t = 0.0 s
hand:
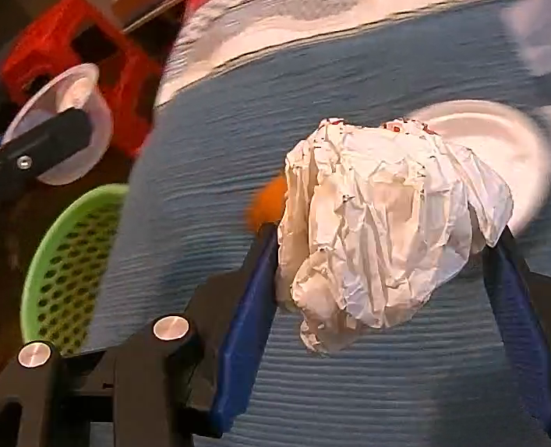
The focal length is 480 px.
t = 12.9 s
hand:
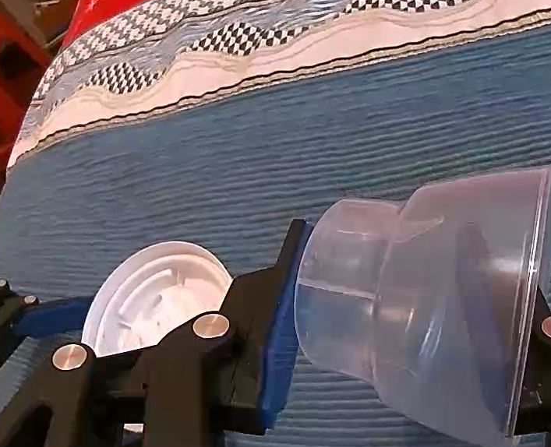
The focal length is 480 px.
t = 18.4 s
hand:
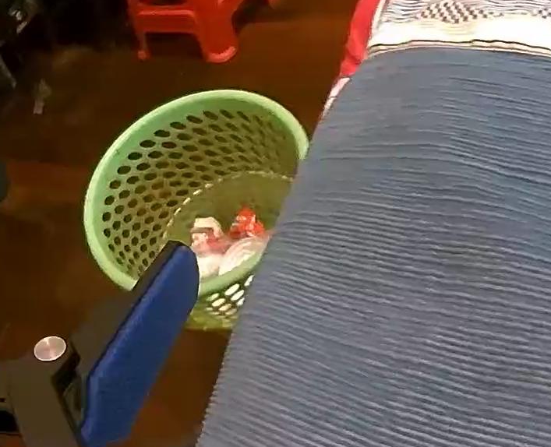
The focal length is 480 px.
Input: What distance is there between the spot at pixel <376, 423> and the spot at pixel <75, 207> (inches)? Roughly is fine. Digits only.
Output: 42
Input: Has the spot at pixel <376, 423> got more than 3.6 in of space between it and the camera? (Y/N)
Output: Y
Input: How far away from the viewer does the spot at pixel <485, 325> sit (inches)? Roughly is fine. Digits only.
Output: 9
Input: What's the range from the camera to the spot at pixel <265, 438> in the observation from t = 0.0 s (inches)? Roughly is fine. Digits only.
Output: 9
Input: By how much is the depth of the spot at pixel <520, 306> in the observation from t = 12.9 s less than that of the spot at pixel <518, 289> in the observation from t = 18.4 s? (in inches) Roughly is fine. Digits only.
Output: 6
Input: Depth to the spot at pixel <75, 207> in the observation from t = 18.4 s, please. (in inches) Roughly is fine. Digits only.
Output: 45
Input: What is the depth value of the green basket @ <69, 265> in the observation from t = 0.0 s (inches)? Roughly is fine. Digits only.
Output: 27
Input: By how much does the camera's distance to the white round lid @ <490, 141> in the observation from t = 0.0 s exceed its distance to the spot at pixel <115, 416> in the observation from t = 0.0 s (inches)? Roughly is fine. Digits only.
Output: 7
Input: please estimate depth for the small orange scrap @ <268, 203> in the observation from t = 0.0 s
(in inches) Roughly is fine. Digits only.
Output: 11
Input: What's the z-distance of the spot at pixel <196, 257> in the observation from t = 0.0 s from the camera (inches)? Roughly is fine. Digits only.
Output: 12
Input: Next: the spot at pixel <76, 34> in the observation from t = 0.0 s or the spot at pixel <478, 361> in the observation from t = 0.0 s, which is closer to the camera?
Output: spot at pixel <478, 361> in the observation from t = 0.0 s
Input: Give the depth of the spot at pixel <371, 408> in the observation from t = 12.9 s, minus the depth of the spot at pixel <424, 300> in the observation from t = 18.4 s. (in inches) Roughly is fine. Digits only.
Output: -3
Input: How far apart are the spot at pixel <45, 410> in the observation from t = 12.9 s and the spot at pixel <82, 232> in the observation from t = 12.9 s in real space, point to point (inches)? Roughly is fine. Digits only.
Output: 10
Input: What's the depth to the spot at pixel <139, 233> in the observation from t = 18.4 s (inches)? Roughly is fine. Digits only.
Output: 24
